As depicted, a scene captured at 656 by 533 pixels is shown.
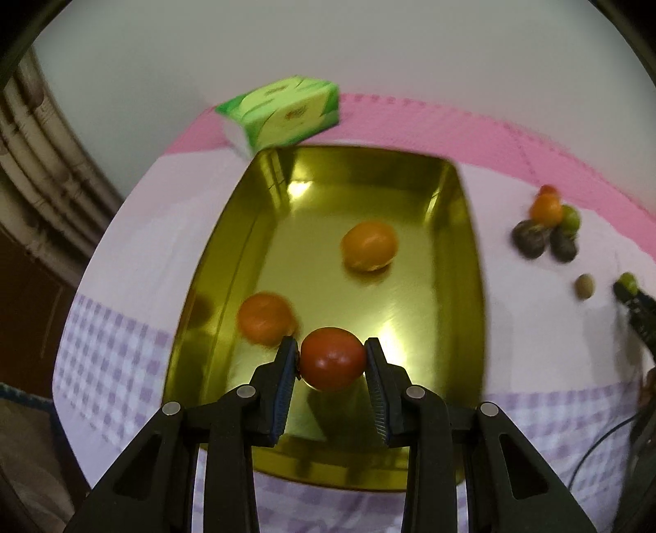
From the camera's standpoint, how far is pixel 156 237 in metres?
0.229

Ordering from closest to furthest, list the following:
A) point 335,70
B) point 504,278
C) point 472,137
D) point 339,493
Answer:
1. point 339,493
2. point 504,278
3. point 472,137
4. point 335,70

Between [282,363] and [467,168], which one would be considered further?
[467,168]

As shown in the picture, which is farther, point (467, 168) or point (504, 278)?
point (467, 168)

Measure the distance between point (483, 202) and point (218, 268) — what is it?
254mm

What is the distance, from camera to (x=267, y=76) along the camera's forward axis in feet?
1.074

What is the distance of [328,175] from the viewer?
22.7 centimetres

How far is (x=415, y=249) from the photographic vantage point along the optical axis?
19.6 centimetres

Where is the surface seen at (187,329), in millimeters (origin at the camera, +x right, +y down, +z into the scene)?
(-88, 33, 138)

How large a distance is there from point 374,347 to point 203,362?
0.403 ft

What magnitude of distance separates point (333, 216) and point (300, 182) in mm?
55

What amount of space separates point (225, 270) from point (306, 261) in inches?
2.51

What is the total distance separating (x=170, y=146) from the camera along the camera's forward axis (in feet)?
1.068

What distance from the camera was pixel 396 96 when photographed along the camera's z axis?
1.055ft

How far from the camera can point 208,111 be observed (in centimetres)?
37.7

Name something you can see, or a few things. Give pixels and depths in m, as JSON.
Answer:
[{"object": "gold tin", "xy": [463, 246], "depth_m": 0.161}, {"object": "green tissue pack", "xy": [287, 112], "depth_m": 0.236}, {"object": "red tomato", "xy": [333, 364], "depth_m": 0.103}]

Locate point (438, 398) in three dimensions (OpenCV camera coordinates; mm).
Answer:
(36, 40, 71)

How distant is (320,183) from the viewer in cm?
23.6
